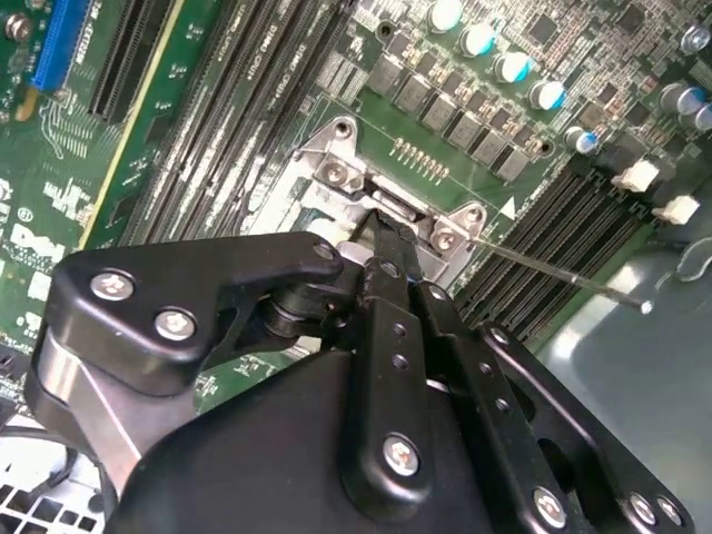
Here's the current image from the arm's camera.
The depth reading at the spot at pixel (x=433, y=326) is 11 cm.
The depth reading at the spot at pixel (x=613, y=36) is 14 cm.
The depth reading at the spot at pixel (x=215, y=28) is 13 cm.
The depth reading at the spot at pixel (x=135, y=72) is 14 cm.
